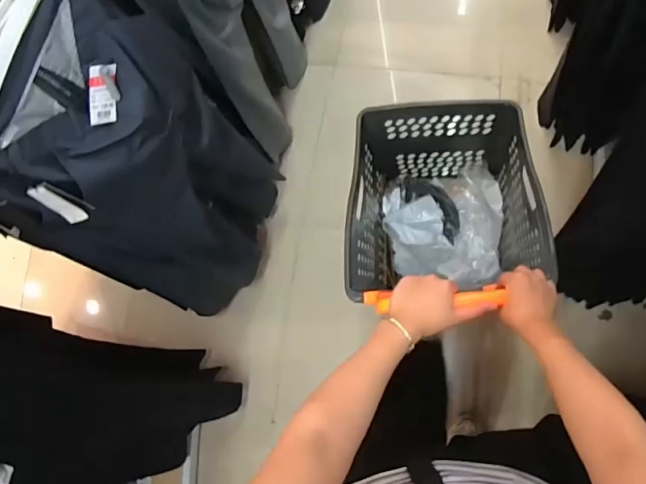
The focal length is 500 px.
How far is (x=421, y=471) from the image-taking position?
0.520m

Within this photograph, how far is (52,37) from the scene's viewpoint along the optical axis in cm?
60.1

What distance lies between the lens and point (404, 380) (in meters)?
0.974

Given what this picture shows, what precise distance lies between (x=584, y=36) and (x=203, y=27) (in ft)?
3.086

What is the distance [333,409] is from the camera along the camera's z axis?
0.460 meters

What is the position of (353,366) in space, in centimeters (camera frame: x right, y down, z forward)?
(2.9, 13.1, 51.3)

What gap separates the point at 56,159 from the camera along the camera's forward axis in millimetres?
646

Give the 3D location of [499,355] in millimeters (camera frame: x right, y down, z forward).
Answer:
(529, 359, 1436)

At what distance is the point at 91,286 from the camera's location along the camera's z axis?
189.1 centimetres

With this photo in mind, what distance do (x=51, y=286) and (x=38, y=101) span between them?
1.499 m

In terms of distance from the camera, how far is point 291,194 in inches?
66.32

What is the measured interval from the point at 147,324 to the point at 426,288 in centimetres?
134.2

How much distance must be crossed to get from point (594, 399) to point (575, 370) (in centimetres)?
4.4

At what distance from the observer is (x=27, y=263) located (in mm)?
1943

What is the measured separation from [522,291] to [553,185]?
1.026 meters

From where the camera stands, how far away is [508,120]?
3.499 ft

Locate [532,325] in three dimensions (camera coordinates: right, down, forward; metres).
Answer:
(0.246, 0.104, 0.551)
